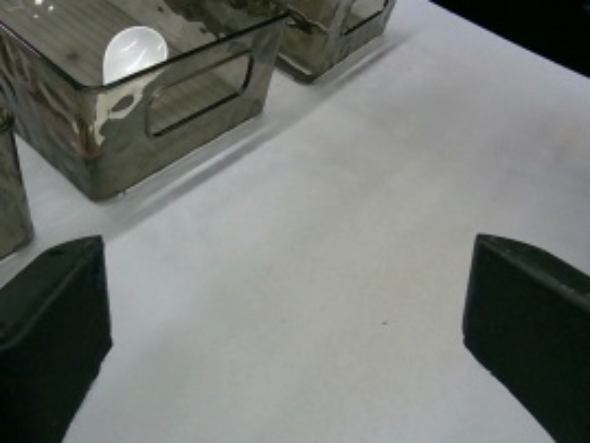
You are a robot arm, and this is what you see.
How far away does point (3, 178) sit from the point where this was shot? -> About 19.2 centimetres
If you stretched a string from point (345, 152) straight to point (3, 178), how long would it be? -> About 22.2 centimetres
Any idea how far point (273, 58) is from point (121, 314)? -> About 18.9 centimetres
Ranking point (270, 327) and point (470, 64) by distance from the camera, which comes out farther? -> Point (470, 64)
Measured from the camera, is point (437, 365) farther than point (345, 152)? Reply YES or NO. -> NO
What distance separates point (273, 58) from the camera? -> About 31.2 centimetres
